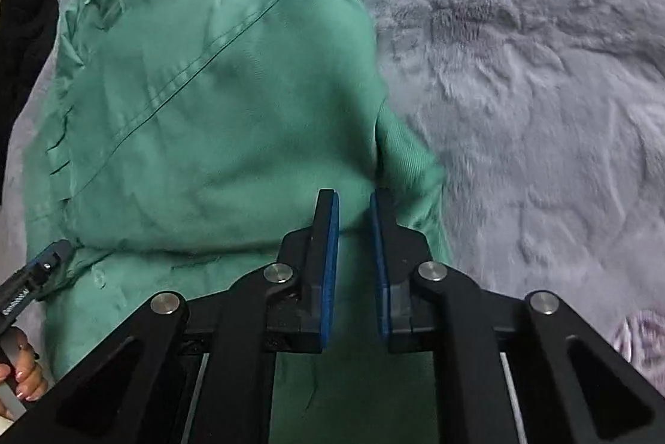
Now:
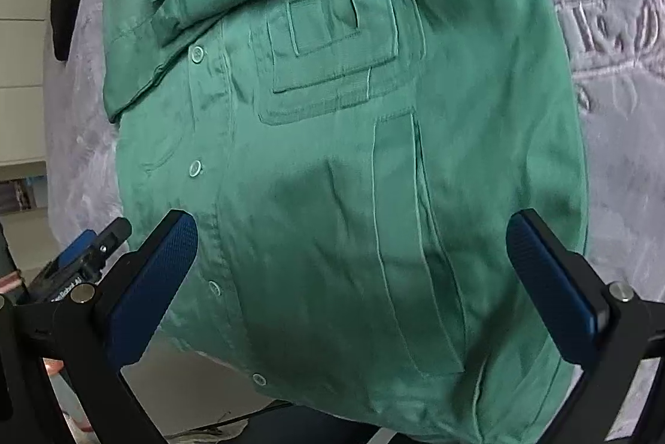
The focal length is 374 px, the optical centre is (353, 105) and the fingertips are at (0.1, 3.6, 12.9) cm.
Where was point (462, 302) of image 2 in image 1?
out of view
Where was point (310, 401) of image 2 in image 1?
out of view
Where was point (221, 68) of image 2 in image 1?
[119, 307]
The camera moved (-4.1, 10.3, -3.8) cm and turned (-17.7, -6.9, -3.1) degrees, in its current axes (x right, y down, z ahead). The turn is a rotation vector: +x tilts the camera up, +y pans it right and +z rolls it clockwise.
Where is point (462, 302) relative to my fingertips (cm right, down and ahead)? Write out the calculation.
In image 1: out of view, so can't triangulate
Depth by eye ≈ 14.8 cm
Right of the camera ≈ 4.9 cm
Down from the camera ≈ 8.9 cm
Offset = (right, down, depth) - fingertips = (4.9, 8.9, 14.8) - (0.1, 3.6, 12.9) = (4.8, 5.3, 1.9) cm
Between the fingers? no
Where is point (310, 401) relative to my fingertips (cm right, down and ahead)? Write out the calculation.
In image 1: out of view, so can't triangulate
Depth by eye ≈ 20.2 cm
Right of the camera ≈ -3.1 cm
Down from the camera ≈ 21.0 cm
Offset = (right, down, depth) - fingertips = (-3.1, 21.0, 20.2) - (0.1, 3.6, 12.9) = (-3.2, 17.4, 7.3) cm
Between the fingers? no
